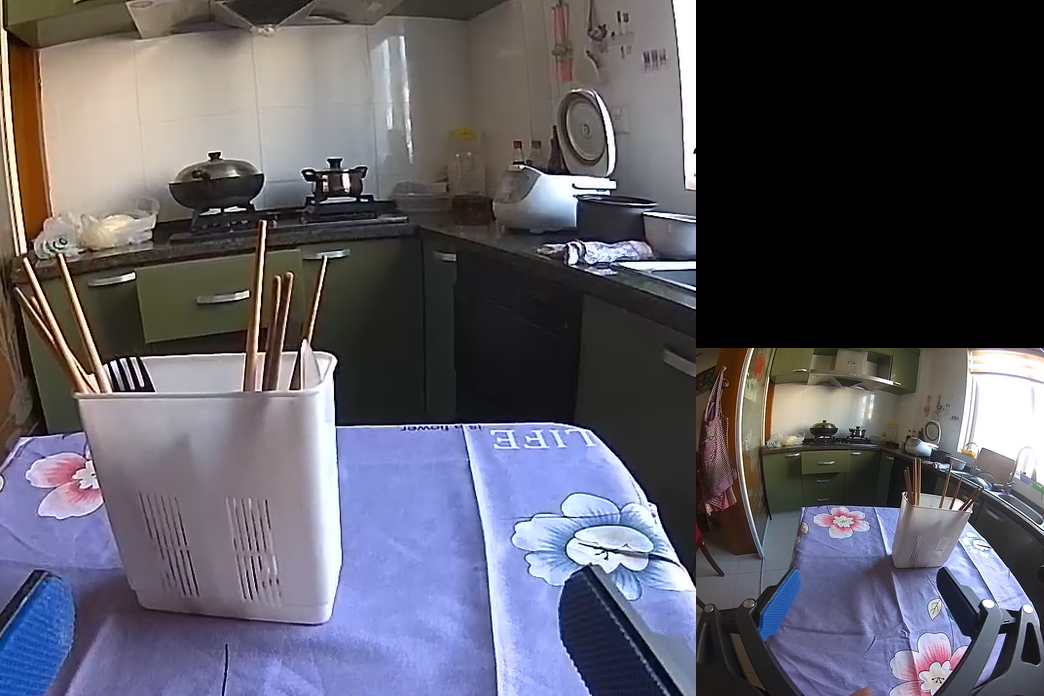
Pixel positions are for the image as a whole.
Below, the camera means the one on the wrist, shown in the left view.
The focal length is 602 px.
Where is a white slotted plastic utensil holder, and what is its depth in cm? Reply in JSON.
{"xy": [229, 493], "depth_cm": 32.3}
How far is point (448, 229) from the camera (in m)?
1.647
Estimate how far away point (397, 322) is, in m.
1.899
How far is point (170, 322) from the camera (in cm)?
168.6
